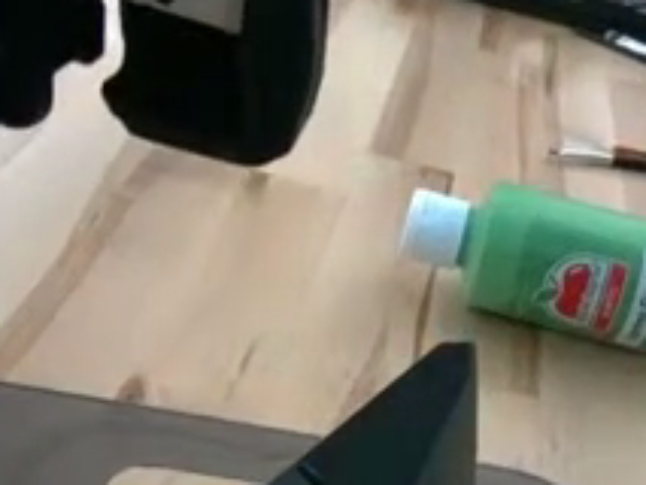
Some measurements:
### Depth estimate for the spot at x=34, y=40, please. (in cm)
17.6

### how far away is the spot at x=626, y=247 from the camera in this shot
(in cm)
34.1

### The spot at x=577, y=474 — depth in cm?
30.8

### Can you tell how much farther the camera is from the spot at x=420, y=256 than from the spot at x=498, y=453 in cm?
5.7

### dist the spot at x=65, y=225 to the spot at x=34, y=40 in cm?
21.6

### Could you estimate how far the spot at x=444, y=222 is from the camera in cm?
36.4

